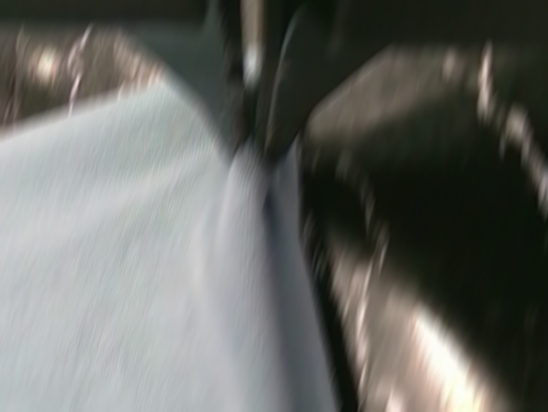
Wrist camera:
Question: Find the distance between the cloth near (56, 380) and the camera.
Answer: 164 millimetres

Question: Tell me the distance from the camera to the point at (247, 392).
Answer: 134 millimetres

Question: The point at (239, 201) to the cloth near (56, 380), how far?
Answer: 73 millimetres

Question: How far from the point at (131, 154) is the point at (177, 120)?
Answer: 18 millimetres

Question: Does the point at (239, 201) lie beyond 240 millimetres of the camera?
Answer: No

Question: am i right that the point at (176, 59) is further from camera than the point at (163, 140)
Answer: No

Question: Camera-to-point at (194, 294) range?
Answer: 153 millimetres

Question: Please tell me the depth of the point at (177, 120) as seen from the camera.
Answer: 176 millimetres

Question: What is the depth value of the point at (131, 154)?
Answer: 181 millimetres

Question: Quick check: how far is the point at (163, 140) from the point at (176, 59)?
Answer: 91 millimetres

